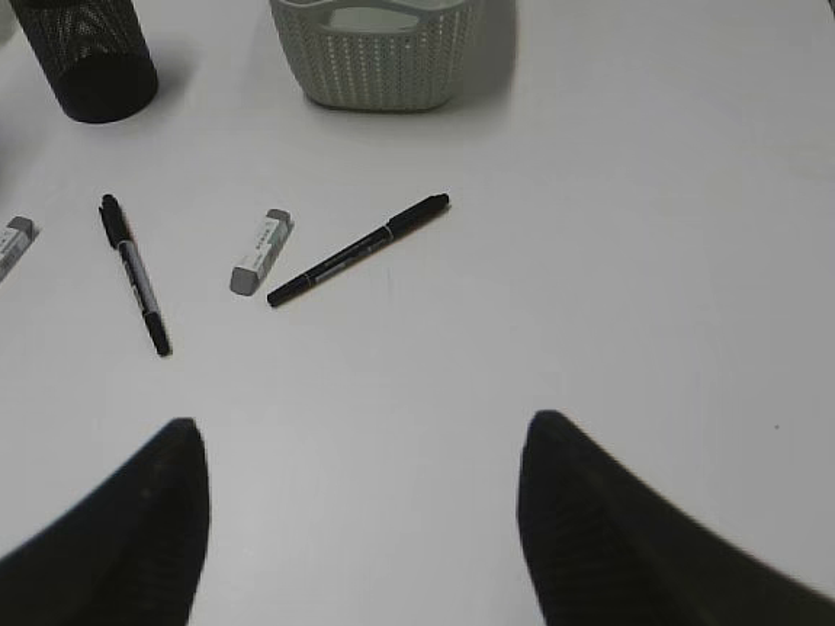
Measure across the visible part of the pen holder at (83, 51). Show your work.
Real size ≈ 7.5 cm
Opposite edges: (42, 68), (142, 33)
Apparent size = sqrt((142 - 42)^2 + (68 - 33)^2) = 106 px
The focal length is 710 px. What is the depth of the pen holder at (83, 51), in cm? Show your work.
Distance = focal length * real size / apparent size = 710 * 7.5 / 106 = 50.2 cm
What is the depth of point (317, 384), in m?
0.397
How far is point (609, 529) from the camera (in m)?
0.084
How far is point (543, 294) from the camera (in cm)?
42.4
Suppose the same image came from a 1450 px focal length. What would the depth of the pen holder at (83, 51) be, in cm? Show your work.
Distance = focal length * real size / apparent size = 1450 * 7.5 / 106 = 102.6 cm
